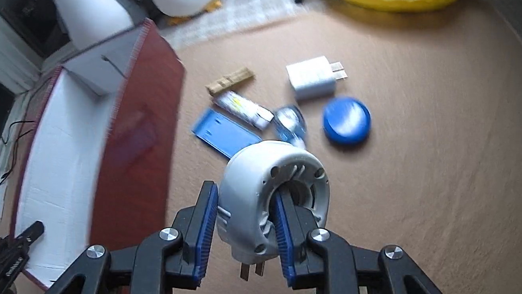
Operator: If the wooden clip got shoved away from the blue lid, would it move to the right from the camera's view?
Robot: No
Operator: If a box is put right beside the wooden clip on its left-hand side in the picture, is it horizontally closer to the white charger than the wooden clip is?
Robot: No
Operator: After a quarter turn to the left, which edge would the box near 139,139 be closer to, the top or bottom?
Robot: Bottom
